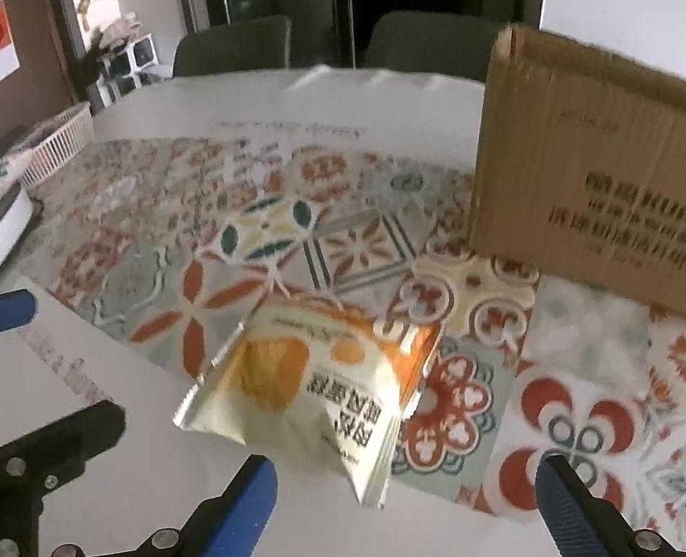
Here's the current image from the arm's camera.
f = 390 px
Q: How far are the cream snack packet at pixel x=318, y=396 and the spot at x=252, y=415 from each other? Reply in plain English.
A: Straight-line distance, the cream snack packet at pixel x=318, y=396 to the spot at x=252, y=415: 0.038 meters.
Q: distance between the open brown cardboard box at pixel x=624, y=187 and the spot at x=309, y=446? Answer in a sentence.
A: The 3D distance between the open brown cardboard box at pixel x=624, y=187 and the spot at x=309, y=446 comes to 0.223 meters.
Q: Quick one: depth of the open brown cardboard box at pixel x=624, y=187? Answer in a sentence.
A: The open brown cardboard box at pixel x=624, y=187 is at a depth of 0.183 meters.
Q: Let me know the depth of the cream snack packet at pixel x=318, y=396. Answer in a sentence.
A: In camera coordinates, the cream snack packet at pixel x=318, y=396 has a depth of 0.167 meters.
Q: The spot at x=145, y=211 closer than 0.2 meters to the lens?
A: No.
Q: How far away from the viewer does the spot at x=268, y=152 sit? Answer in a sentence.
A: Measured from the camera, the spot at x=268, y=152 is 0.435 meters away.
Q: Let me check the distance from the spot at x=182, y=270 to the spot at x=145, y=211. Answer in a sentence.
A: The actual distance between the spot at x=182, y=270 and the spot at x=145, y=211 is close to 0.139 meters.
